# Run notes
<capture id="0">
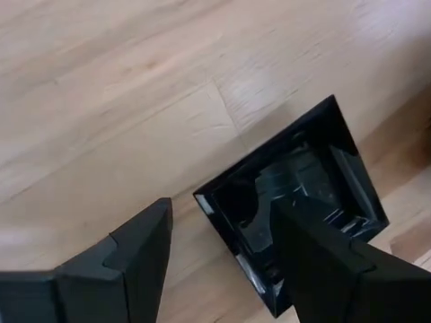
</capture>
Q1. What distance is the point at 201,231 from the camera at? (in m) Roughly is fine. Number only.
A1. 0.11

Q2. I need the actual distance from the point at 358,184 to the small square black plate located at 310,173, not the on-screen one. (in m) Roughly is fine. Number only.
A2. 0.02

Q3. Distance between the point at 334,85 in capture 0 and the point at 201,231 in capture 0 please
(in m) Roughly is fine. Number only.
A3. 0.08

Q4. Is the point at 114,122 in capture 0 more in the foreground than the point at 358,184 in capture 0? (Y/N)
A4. Y

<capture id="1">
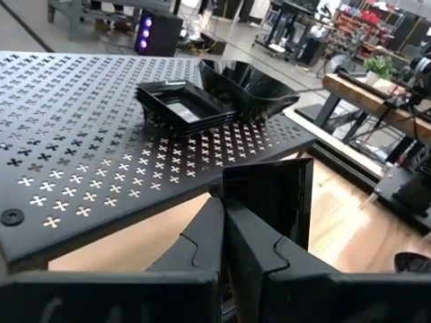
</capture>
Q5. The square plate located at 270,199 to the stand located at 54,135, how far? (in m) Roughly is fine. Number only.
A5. 0.15

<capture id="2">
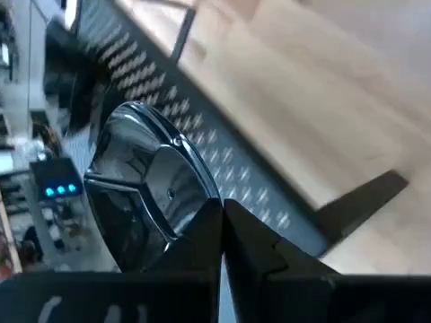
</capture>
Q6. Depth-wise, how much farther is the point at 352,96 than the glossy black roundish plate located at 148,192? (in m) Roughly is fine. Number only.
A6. 0.10

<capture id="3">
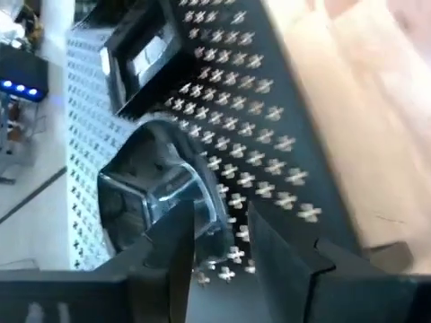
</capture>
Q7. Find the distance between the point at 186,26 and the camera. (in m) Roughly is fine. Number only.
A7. 0.19

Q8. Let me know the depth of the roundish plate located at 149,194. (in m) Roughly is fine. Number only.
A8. 0.14

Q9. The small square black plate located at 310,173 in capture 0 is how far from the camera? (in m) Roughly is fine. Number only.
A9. 0.12

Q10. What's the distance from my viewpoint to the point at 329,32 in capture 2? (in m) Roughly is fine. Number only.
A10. 0.25

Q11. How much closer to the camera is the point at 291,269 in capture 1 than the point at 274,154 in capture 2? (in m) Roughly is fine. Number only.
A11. 0.25

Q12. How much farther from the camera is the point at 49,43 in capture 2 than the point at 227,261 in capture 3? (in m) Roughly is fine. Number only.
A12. 0.12

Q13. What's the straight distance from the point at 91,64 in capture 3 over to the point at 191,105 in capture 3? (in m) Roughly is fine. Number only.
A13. 0.15

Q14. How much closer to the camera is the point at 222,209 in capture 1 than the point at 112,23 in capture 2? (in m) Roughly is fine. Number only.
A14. 0.16

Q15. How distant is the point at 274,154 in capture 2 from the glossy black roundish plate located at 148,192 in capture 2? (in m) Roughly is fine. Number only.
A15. 0.20

